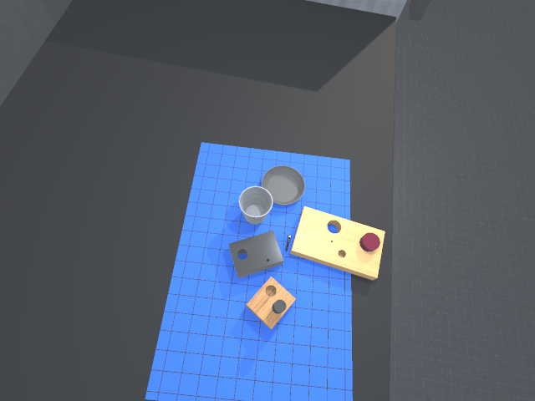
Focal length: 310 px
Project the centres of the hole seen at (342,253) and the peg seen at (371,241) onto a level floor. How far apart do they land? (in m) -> 0.075
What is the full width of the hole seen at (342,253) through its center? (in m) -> 0.020
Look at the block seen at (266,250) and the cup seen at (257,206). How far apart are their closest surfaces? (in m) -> 0.034
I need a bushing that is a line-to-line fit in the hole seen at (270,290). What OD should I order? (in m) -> 0.026
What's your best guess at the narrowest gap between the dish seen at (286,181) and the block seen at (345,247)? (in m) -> 0.025
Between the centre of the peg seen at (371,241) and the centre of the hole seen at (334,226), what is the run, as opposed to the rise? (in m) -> 0.094
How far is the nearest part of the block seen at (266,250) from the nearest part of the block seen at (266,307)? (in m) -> 0.026
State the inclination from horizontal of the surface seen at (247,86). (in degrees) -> 0
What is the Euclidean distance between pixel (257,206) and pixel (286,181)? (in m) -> 0.112
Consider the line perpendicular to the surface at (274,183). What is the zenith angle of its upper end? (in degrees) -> 0
